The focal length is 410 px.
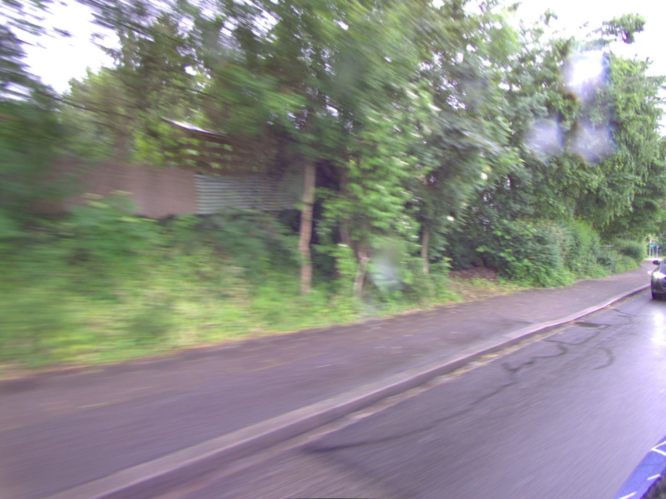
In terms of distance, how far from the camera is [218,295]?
7.20m

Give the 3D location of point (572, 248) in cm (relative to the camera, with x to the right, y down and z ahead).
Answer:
(896, -2, 1543)

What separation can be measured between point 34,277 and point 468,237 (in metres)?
12.6

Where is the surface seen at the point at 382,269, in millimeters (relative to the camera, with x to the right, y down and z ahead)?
(912, 349, 7647)

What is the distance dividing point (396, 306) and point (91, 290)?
5.12 m

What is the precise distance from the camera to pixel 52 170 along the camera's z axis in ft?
20.4

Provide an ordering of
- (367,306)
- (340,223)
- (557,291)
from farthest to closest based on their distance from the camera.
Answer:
(557,291) → (340,223) → (367,306)

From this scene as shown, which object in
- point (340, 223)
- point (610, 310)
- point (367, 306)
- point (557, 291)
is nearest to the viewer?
point (367, 306)

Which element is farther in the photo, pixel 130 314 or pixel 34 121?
pixel 34 121

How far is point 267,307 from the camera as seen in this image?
6.44m

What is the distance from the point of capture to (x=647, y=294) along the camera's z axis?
42.8ft

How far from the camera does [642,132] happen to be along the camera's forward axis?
17589 mm

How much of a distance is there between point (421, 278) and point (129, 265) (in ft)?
18.4

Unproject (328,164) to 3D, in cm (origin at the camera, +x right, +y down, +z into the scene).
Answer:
(-13, -234, 1179)

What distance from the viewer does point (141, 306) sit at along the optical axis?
17.3 ft

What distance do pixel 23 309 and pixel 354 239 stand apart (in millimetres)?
5700

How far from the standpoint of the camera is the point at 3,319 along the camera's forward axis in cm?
382

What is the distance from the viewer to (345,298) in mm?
7468

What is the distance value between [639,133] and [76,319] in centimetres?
2113

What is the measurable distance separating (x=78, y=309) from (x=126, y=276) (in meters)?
0.80

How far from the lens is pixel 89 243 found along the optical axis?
17.8ft

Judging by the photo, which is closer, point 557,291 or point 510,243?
point 557,291
